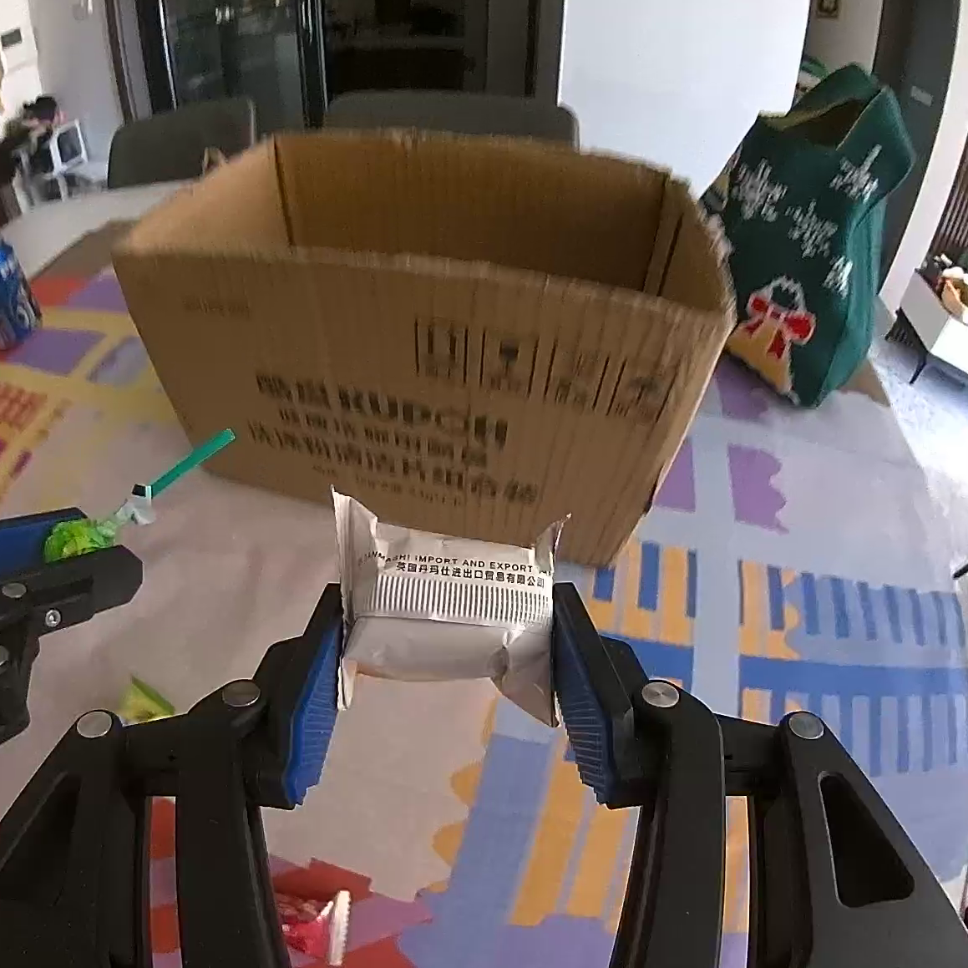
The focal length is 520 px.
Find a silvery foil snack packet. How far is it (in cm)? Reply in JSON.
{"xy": [434, 607], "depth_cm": 10.0}
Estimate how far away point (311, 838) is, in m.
0.16
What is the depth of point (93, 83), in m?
1.20
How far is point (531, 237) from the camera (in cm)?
26.3
